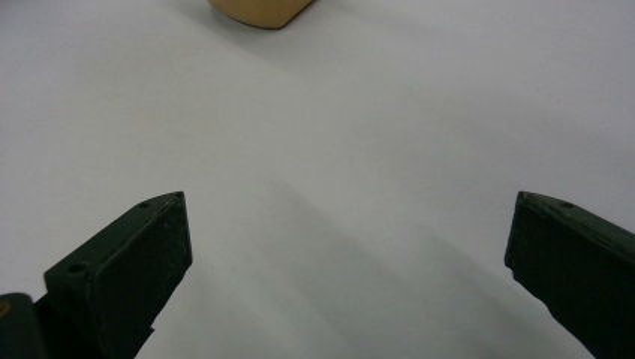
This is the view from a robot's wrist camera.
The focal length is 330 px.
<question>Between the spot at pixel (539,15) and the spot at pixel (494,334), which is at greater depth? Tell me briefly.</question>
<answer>Farther: the spot at pixel (539,15)</answer>
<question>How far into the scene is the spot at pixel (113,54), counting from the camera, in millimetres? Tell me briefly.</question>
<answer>Roughly 217 millimetres.</answer>
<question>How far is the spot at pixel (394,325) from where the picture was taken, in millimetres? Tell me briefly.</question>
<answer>About 113 millimetres.</answer>
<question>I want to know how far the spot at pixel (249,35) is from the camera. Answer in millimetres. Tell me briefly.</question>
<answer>Roughly 206 millimetres from the viewpoint.</answer>
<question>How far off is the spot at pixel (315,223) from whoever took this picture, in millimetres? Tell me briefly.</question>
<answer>About 135 millimetres.</answer>
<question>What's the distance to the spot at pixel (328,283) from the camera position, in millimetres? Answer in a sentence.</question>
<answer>I'd estimate 123 millimetres.</answer>
